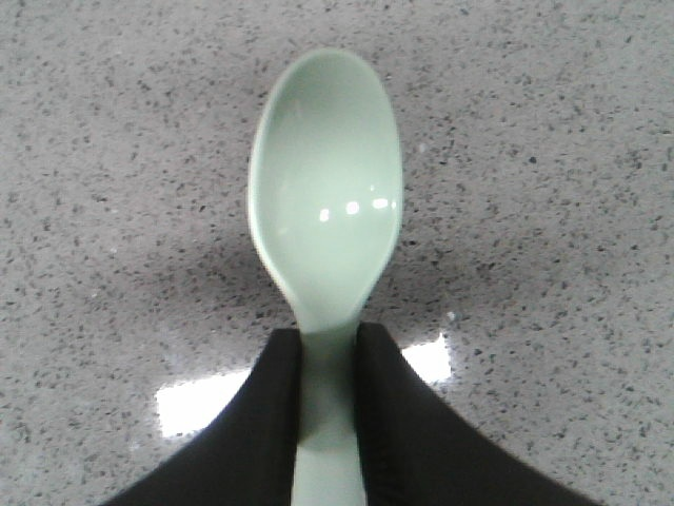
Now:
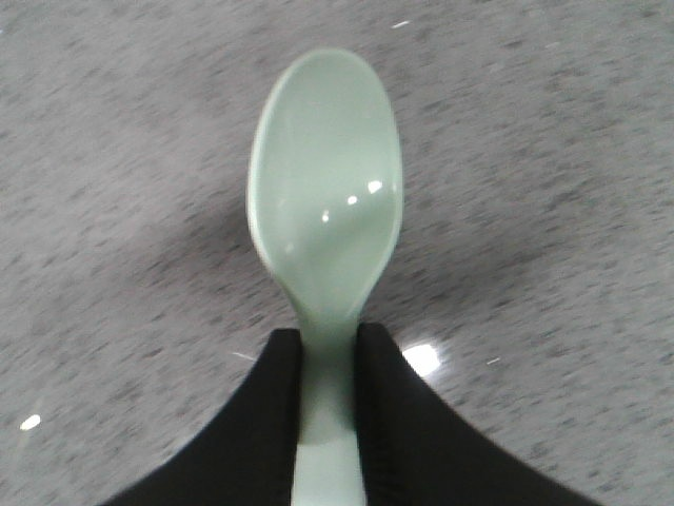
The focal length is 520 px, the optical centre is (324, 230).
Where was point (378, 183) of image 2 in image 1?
moved
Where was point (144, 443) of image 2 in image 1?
[641, 223]
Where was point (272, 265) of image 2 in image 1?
moved
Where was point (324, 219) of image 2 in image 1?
moved
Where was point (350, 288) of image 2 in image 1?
moved
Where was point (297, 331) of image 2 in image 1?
on the gripper
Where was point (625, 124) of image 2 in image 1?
out of view
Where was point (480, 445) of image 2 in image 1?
on the gripper
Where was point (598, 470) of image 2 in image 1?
out of view
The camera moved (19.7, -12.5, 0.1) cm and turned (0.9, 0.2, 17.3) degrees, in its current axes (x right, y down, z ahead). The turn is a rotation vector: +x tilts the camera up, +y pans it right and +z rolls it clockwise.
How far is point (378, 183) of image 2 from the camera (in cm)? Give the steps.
In image 1: it moved, so can't triangulate
Estimated depth ≈ 12.6 cm
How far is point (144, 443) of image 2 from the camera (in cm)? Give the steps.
In image 1: (641, 223)
Lens distortion: small
Without the rotation = (641, 223) rotated by (-0.9, -0.2, -17.3) degrees = (623, 138)
Shift in x = 623 - 144 = 479 px
Pixels from centre = 623 - 324 = 299 px
Depth = (focal length * move right - pixels from centre * move ahead) / shift = (520 * 19.7 - 299 * 0.1) / 479 = (10244 - 29.9) / 479 = 10214.1 / 479 = 21.3 cm
